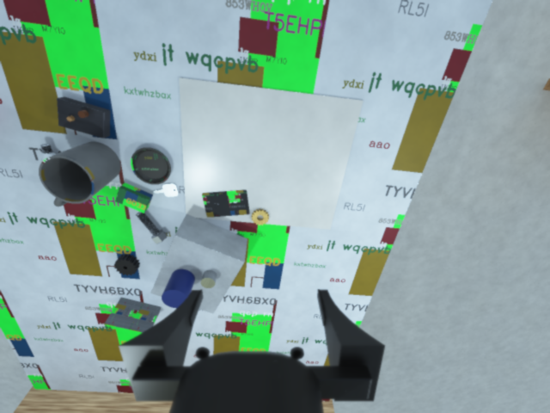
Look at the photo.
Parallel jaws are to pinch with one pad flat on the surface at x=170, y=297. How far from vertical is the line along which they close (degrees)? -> 0 deg.
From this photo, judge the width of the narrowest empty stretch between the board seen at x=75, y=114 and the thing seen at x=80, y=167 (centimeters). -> 1.6 cm.
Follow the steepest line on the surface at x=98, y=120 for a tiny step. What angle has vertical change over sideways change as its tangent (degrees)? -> 0 deg.
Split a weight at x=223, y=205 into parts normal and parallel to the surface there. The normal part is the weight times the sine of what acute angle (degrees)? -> 90 deg.
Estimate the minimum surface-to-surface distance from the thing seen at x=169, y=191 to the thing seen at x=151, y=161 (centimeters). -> 0.8 cm.
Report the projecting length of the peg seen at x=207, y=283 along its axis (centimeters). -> 2.0 cm.
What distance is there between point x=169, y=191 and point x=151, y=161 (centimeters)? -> 6.3 cm.
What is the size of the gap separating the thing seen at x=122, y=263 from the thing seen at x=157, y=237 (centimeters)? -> 7.5 cm.
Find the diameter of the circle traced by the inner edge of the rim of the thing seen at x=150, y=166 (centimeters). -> 6.2 cm.
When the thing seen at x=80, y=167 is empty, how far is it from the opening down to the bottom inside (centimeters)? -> 8.0 cm.
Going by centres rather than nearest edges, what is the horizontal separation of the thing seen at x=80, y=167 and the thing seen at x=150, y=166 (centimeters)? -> 9.4 cm.
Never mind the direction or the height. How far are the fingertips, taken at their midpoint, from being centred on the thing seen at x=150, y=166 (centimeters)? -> 20.8 cm.
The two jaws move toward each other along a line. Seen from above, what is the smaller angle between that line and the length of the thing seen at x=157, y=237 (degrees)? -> 64 deg.
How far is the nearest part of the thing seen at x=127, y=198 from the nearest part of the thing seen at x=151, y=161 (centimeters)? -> 2.4 cm.
